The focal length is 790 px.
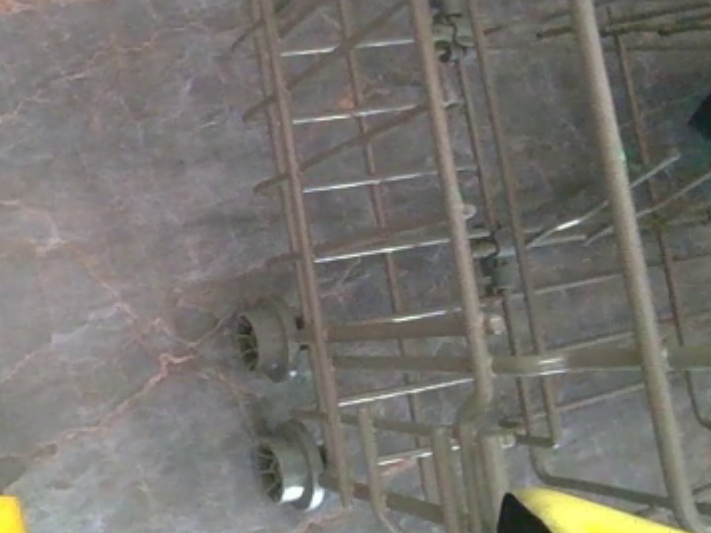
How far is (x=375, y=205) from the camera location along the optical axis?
37.7 centimetres

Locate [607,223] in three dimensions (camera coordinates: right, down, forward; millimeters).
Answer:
(137, -24, 455)

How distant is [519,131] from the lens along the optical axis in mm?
433

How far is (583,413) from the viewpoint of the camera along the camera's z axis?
1.406 ft

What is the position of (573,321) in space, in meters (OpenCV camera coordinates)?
(0.113, 0.029, 0.434)

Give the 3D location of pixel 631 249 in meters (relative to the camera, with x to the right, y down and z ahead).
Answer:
(0.056, -0.004, 0.171)

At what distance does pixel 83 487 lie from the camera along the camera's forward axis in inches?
11.69

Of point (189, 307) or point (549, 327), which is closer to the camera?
point (189, 307)

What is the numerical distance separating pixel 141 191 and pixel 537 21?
0.252 meters

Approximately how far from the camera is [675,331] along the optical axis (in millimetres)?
471

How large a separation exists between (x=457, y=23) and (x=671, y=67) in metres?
0.166

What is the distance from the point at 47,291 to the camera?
0.299 metres

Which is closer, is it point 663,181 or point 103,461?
point 103,461

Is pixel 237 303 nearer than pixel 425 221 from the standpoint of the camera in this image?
Yes

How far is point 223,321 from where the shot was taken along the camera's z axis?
335 millimetres

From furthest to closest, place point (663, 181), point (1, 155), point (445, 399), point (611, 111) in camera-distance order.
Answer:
point (663, 181)
point (445, 399)
point (1, 155)
point (611, 111)

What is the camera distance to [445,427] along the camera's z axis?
218 millimetres

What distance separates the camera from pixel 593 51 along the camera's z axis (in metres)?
0.172

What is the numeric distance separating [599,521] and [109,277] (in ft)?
0.850

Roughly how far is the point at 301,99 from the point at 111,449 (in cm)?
17.9

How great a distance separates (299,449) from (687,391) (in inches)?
10.34

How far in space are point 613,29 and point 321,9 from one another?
192 mm

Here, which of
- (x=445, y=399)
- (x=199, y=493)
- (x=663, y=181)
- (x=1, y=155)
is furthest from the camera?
(x=663, y=181)
